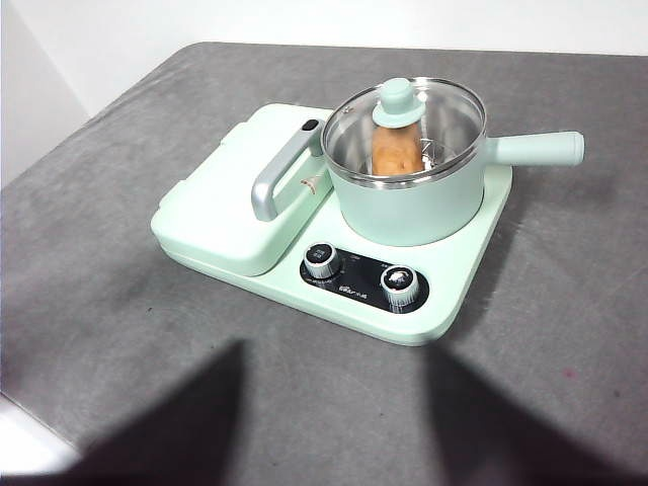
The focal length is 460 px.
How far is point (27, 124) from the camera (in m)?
1.468
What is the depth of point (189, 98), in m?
0.899
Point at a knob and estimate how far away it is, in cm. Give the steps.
Position in the image: (397, 100)
Edges: (398, 78), (398, 127)
Apparent size = 127 - 78 = 49 px
Physical size ≈ 4.3 cm
Depth = focal length * physical size / apparent size = 460 * 4.3 / 49 = 40.4 cm
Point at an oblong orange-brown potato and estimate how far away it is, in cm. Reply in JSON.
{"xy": [397, 149], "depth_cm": 42.9}
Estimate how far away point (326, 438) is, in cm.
40.4
